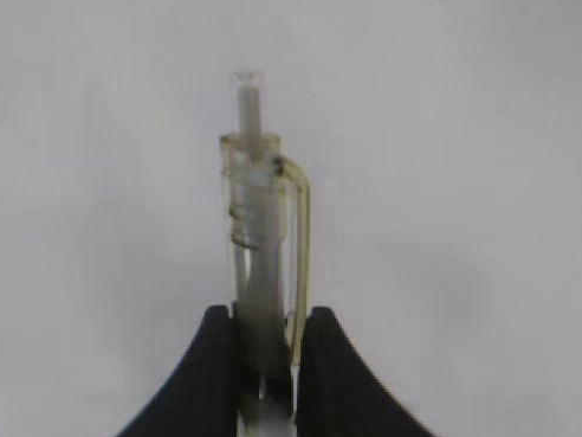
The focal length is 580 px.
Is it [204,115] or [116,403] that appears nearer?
[204,115]

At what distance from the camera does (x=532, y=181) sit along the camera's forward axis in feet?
0.67

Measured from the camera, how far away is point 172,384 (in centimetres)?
8.7

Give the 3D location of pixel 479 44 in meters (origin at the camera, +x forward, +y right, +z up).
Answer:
(0.194, 0.062, 0.058)

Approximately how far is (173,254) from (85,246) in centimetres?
3.1

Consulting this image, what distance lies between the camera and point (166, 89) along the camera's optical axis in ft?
0.63

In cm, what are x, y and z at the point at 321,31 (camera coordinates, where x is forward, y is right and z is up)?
(19.1, 1.0, 6.2)

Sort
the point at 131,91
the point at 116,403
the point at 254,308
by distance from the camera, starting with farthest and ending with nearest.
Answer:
the point at 116,403
the point at 131,91
the point at 254,308

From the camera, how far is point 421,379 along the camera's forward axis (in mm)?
219

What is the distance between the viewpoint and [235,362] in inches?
3.89

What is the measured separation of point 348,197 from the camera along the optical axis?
0.20 metres

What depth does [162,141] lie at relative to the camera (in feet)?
0.65

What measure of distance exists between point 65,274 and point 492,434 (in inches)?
6.64

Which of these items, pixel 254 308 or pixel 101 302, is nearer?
pixel 254 308

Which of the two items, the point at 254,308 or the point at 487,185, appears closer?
the point at 254,308

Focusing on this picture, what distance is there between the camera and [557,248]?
21.0 centimetres

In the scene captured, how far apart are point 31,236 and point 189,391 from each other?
142 millimetres

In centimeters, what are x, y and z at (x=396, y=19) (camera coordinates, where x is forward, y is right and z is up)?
(19.1, 3.5, 6.5)

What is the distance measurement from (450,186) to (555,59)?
0.05 meters

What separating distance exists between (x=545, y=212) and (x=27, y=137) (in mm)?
181

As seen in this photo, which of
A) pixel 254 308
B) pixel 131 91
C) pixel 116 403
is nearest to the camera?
pixel 254 308

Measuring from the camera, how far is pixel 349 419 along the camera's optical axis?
7.8 centimetres
